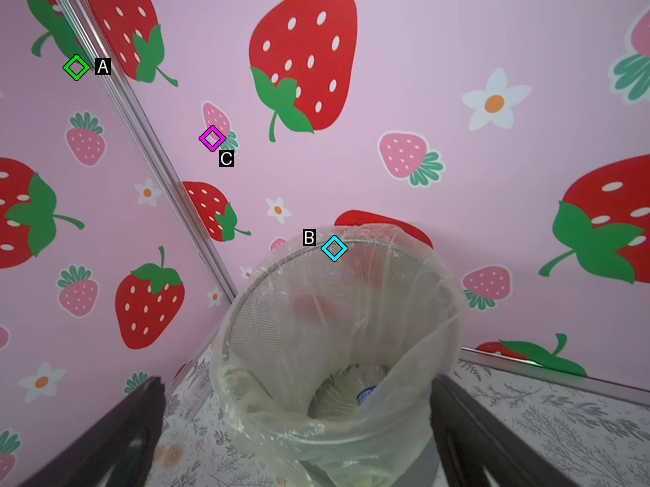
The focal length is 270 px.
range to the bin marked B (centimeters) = 42.2
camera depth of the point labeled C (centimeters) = 53.6
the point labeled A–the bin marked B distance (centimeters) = 59.1
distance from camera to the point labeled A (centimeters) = 47.2
